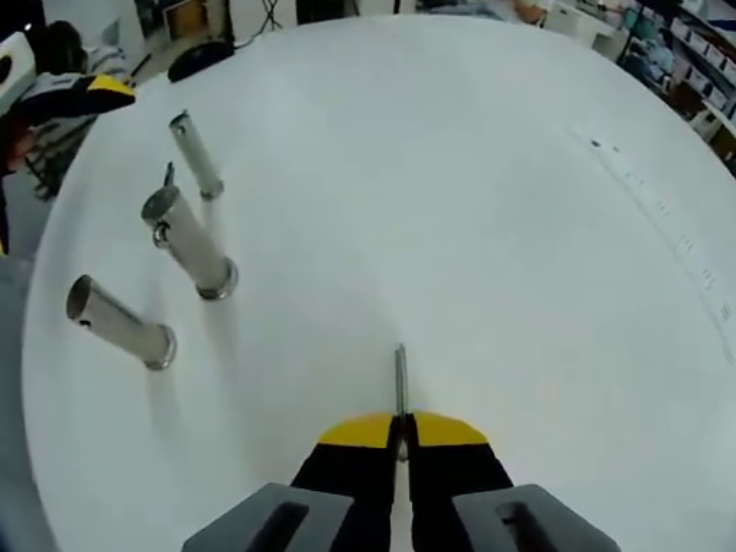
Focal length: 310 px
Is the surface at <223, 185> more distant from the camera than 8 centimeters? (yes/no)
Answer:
Yes.
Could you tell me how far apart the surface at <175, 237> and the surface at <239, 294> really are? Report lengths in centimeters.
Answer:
5.6 centimeters.
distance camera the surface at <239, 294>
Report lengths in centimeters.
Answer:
15.4 centimeters.
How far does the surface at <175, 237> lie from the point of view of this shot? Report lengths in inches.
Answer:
4.1 inches.
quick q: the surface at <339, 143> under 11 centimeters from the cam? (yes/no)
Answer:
No.
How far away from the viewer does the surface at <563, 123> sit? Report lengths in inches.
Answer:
9.5 inches.
